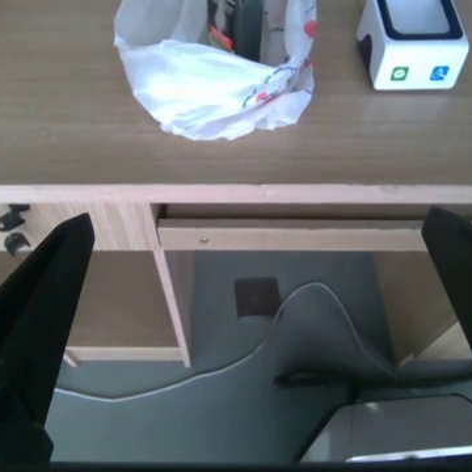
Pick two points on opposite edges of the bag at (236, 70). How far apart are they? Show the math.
True size ≈ 19.7 cm
Endpoints: (125, 70), (311, 70)
Size in the image = 311 - 125 = 186 px
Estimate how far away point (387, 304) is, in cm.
107.4
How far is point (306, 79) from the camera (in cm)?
45.8
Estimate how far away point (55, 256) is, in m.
0.106
